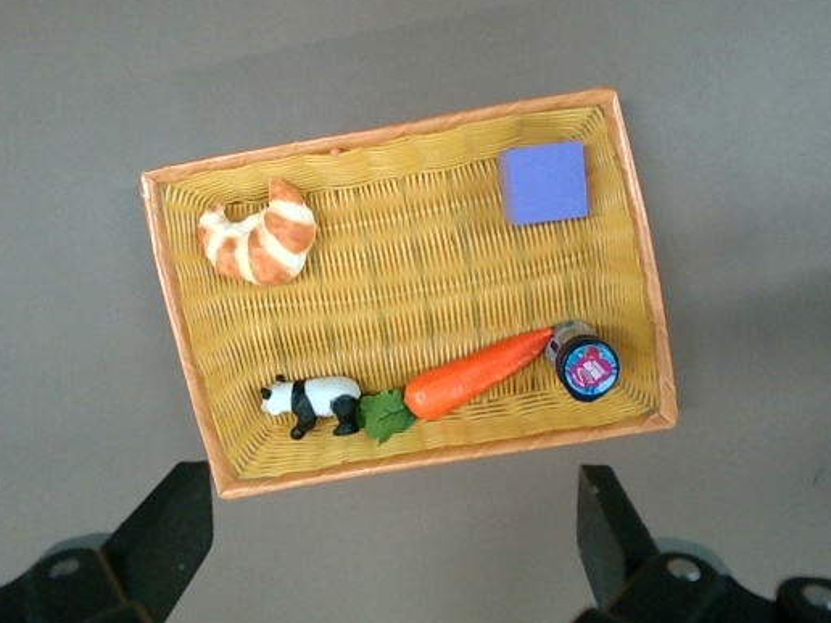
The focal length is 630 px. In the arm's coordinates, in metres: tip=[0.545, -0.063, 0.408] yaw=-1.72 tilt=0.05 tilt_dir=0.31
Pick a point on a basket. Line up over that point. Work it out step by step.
Basket: pixel (419, 276)
Spot straight below the gripper: (433, 314)
Offset right in the image: about -0.011 m
Offset up in the image: about 0.035 m
Image right, in the arm's axes = (cos(yaw), sin(yaw)) = (cos(-1.72), sin(-1.72)) = (-0.149, -0.989)
Image up, in the arm's axes = (-sin(yaw), cos(yaw)) = (0.989, -0.149)
Move = offset right * image right + offset up * image up = -0.011 * (-0.149, -0.989) + 0.035 * (0.989, -0.149) = (0.036, 0.006) m
New position = tip + move = (0.545, -0.063) + (0.036, 0.006) = (0.581, -0.057) m
Length of the move = sqrt(0.036^2 + 0.006^2) = 0.036 m
Already lined up (within 0.02 m)? 0.036 >= 0.02, so no
